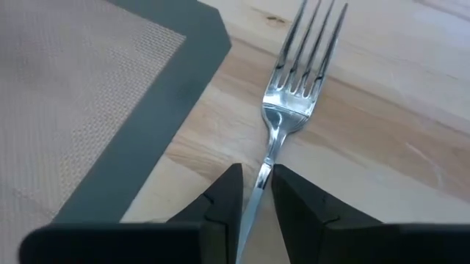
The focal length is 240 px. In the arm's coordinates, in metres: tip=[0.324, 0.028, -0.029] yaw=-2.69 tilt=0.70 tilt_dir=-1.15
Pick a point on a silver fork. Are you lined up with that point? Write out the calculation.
Silver fork: at (287, 100)
Spot straight below the gripper: (258, 173)
Gap right in the image ~ 0.010 m
Gap up in the image ~ 0.027 m
Image right, in the arm's axes = (cos(yaw), sin(yaw)) = (cos(-2.69), sin(-2.69)) = (-0.900, -0.436)
Image up, in the arm's axes = (-sin(yaw), cos(yaw)) = (0.436, -0.900)
Move = gap right * image right + gap up * image up = 0.010 * (-0.900, -0.436) + 0.027 * (0.436, -0.900) = (0.003, -0.029) m
New position = tip + move = (0.324, 0.028) + (0.003, -0.029) = (0.327, -0.001) m
Length of the move = sqrt(0.003**2 + (-0.029)**2) = 0.029 m
Lined up (within 0.02 m)? 0.029 >= 0.02, so no
